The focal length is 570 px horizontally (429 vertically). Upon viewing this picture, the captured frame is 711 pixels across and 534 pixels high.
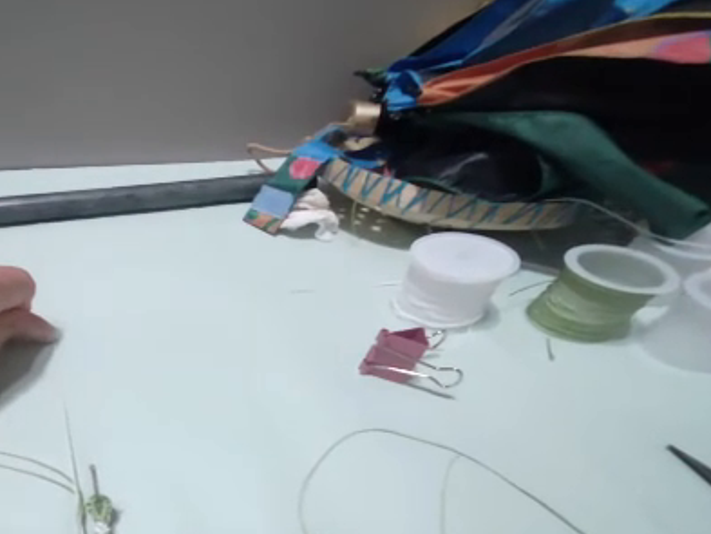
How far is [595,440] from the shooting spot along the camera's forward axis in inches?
9.87

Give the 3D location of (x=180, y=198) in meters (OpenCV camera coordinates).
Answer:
(-0.112, -0.059, 0.378)

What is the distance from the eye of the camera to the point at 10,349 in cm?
23.0

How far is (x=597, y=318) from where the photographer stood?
1.030 ft

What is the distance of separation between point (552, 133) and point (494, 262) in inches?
3.10

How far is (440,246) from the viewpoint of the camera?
30.1 centimetres

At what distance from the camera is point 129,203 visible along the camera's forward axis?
36.0 centimetres

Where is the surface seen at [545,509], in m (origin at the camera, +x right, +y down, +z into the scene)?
(0.069, 0.116, 0.210)

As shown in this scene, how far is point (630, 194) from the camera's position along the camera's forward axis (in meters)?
0.332

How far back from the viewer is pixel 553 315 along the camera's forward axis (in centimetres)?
31.6

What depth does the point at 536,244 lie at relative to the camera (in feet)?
1.262

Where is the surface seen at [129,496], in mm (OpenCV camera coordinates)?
(-77, 106, 174)

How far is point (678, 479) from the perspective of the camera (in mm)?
240
